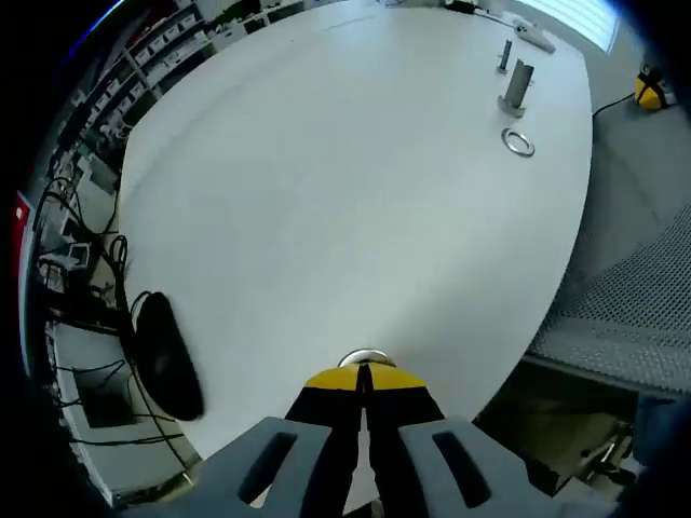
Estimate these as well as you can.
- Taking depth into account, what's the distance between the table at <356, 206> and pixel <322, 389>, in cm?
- About 12.4 cm apart.
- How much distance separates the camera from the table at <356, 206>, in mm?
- The depth is 163 mm.
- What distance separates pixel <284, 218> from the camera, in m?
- Depth: 0.169 m.
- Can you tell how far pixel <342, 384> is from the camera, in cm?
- Roughly 8.5 cm.
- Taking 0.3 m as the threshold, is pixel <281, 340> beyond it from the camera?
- No
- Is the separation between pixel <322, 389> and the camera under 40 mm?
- No
